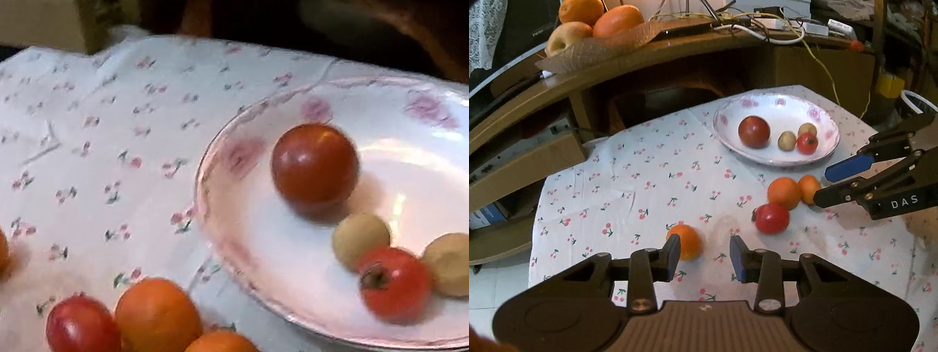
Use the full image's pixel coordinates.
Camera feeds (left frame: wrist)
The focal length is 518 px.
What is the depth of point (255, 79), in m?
0.355
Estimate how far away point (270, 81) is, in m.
0.351
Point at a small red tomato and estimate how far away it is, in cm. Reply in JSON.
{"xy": [393, 283], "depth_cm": 18.3}
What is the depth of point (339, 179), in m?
0.226
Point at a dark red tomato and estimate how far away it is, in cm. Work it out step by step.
Location: (314, 170)
Edges: (292, 210), (334, 127)
Apparent size = √((334 - 292)² + (210 - 127)²) = 93 px
Physical size ≈ 4.3 cm
Distance from the camera = focal length × physical size / apparent size = 518 × 4.3 / 93 = 24.0 cm
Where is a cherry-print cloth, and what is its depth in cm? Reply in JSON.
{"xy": [84, 146], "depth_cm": 32.0}
